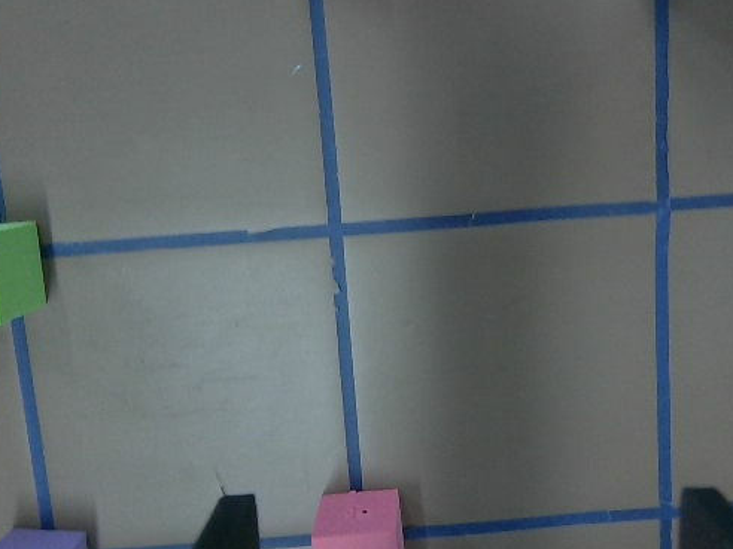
Need depth of the spot at (258, 110) from the camera.
A: 48.5 centimeters
B: 217.2 centimeters
C: 459.6 centimeters
D: 102.7 centimeters

A

what's the real distance the spot at (470, 14) to the spot at (105, 195)
A: 41.3 centimeters
B: 28.6 centimeters
C: 19.8 centimeters

B

Can you tell how far the spot at (476, 243) is from the camera?
A: 49.4 centimeters
B: 32.4 centimeters

A

What distance is the spot at (656, 170) from the camera at?
A: 47.9 centimeters
B: 31.7 centimeters
C: 21.0 centimeters

A

Range to the spot at (385, 397)?
A: 27.4 centimeters
B: 97.9 centimeters
C: 51.8 centimeters
D: 14.5 centimeters

C

depth from camera for the spot at (529, 546)
A: 53.3 centimeters
B: 113.5 centimeters

A

How far from the camera would you say the spot at (105, 195) is?
A: 35.8 centimeters
B: 50.1 centimeters
C: 25.6 centimeters

B

